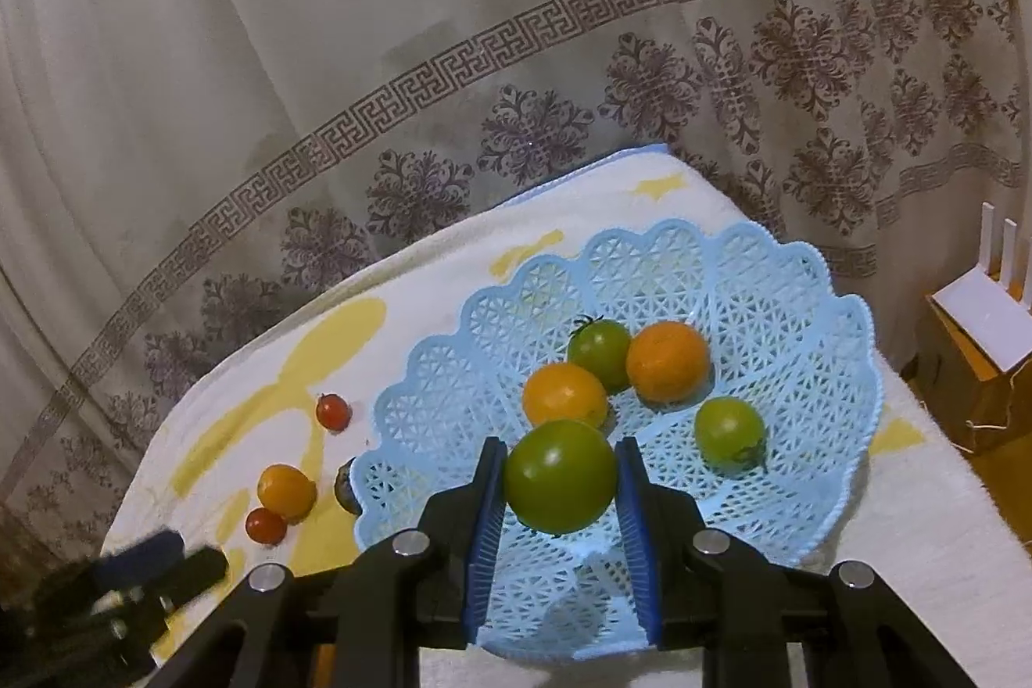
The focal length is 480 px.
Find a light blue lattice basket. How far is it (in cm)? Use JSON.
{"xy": [793, 347], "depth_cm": 18.6}
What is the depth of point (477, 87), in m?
0.488
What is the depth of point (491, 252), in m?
0.415
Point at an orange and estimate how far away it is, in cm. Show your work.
Position in the image: (668, 358)
Edges: (626, 362), (709, 362)
Size in the image = 709 − 626 = 83 px
Physical size ≈ 3.8 cm
Distance from the camera = focal length × physical size ÷ size in the image = 480 × 3.8 ÷ 83 = 22.0 cm
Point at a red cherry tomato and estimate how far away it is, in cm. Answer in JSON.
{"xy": [263, 528], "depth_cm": 26.5}
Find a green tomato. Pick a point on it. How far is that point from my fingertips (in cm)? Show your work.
Where the fingertips would meet: at (561, 464), depth ≈ 12.9 cm
Green tomato: at (563, 471), depth ≈ 10.7 cm
Forward = object depth − fingertip depth = 10.7 − 12.9 = -2.2 cm
Right of the fingertips ≈ 0.0 cm
Down from the fingertips ≈ -0.5 cm
Distance = √(forward² + right² + down²) = √((-2.2)² + 0.0² + (-0.5)²) = 2.3 cm
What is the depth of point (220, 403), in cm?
47.0
